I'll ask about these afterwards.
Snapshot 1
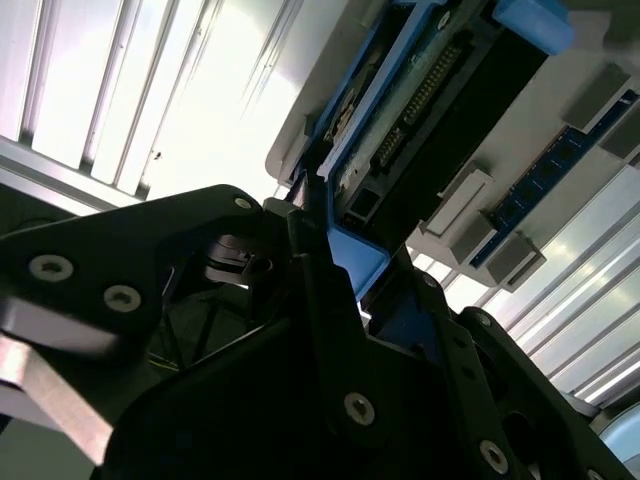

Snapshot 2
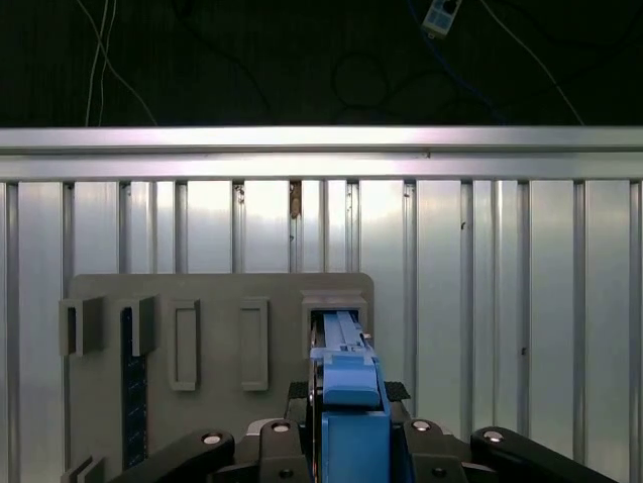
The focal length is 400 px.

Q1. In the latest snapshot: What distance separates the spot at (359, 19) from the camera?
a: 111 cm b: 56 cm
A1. a

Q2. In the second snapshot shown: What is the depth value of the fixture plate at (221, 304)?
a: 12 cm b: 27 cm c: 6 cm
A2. b

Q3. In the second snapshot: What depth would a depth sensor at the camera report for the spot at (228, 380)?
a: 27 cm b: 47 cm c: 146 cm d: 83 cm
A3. a

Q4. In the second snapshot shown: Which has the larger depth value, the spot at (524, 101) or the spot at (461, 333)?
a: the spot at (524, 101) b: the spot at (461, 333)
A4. a

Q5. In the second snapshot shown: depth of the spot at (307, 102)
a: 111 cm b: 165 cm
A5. a

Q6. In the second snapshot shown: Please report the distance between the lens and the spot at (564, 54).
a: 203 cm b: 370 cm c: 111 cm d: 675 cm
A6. c

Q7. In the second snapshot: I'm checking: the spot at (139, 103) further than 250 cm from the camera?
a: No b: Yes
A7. a

